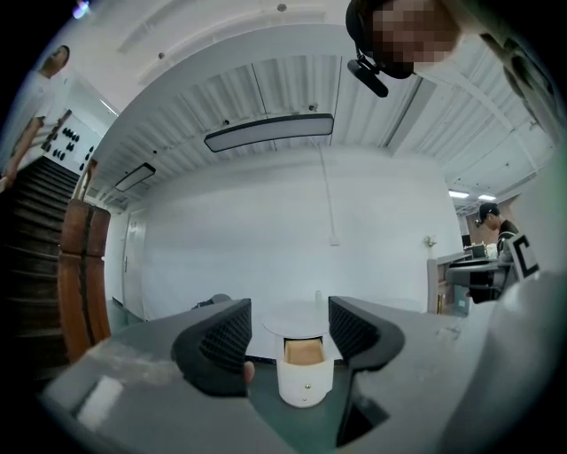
What distance separates the surface at (252, 213) from the camera (centimeters)? Answer: 144cm
closer to camera: the surface at (174, 147) or the surface at (200, 168)? Answer: the surface at (174, 147)
What's nearer the camera in this picture, the surface at (244, 291) or the surface at (214, 204)? Answer: the surface at (244, 291)
How much distance separates the camera from the surface at (364, 238) (centimeters)? Answer: 123cm
What's the distance from my viewpoint to the surface at (228, 189) (centimeters)? Answer: 156cm
How far are the surface at (174, 147) and the surface at (228, 189) from each other (centimeters)? Answer: 97cm
What's the distance between the surface at (214, 204) and the surface at (252, 213) (centimeters)? Answer: 56cm
